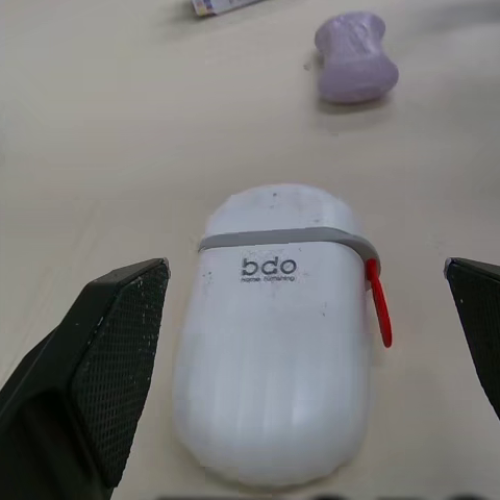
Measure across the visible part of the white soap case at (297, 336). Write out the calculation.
Real span ≈ 6.2 cm
Endpoints: (183, 329), (370, 341)
Span in pixels = √((370 − 183)² + (341 − 329)²) = 187 px
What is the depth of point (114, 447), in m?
0.069
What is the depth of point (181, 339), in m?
0.136
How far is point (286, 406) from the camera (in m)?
0.111
